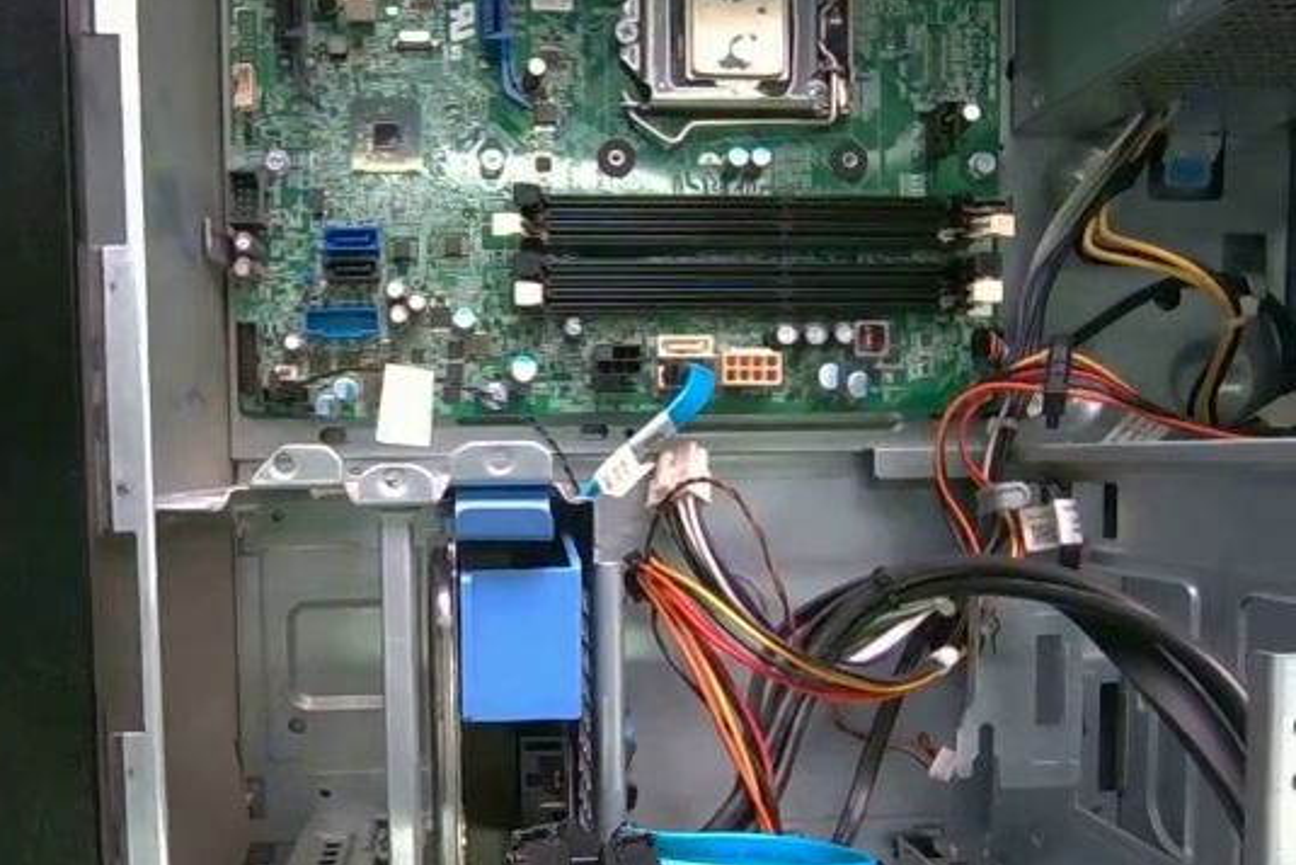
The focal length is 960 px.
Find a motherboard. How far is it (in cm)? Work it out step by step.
Pixel: (560, 161)
Edges: (228, 169), (999, 169)
Size in the image = 999 - 228 = 771 px
Physical size ≈ 24.5 cm
Depth = focal length · physical size / size in the image = 960 · 24.5 / 771 = 30.5 cm
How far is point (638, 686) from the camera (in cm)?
32.3
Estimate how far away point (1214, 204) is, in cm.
32.5
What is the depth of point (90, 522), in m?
0.145
